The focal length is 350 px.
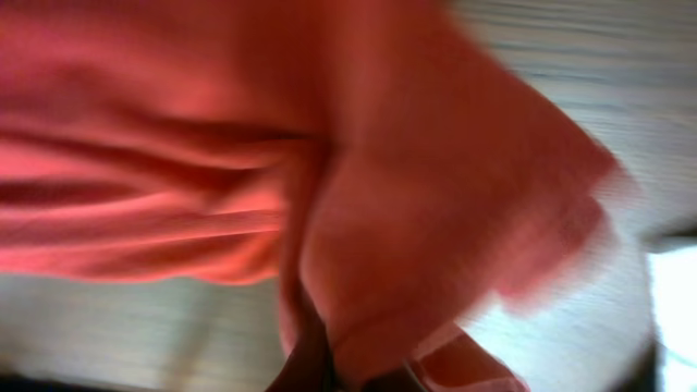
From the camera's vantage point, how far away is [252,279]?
8.42 inches

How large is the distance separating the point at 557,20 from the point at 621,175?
0.074 m

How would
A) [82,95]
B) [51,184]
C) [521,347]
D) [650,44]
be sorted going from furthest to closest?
[521,347]
[51,184]
[82,95]
[650,44]

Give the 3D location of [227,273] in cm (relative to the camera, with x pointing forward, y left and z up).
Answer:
(20.9, 7.0, -4.7)

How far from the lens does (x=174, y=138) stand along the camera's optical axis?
15.7cm

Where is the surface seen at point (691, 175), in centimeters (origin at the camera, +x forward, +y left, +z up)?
(14.4, -14.2, 0.8)

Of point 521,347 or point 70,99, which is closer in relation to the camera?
point 70,99

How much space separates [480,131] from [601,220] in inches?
3.19

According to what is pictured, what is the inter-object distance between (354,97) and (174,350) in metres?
0.259

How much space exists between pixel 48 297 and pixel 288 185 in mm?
236

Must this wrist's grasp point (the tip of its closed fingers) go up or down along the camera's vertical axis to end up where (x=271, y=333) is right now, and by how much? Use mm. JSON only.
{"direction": "down", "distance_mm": 64}

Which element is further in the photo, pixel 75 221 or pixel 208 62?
pixel 75 221

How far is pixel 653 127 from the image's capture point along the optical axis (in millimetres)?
136

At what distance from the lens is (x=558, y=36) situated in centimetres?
12.2

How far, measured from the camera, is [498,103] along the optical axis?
13.0cm

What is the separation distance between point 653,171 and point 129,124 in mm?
225

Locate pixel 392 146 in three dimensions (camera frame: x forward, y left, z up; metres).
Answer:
(0.139, -0.019, 0.019)

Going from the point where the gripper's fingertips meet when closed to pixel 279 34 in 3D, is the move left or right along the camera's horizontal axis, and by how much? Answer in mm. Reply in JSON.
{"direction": "left", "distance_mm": 24}

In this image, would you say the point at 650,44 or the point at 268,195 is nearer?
the point at 650,44

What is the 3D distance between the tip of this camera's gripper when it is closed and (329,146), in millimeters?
79

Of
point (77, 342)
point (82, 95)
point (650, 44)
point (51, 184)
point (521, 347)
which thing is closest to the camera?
point (650, 44)

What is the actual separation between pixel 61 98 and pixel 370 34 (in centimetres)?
13.6

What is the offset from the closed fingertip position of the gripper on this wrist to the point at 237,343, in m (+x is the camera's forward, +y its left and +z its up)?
(0.169, 0.080, -0.077)

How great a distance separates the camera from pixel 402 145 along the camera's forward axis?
13.8cm

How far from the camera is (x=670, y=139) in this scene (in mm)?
138

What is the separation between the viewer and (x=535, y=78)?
13.1 cm

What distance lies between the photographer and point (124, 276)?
8.85 inches
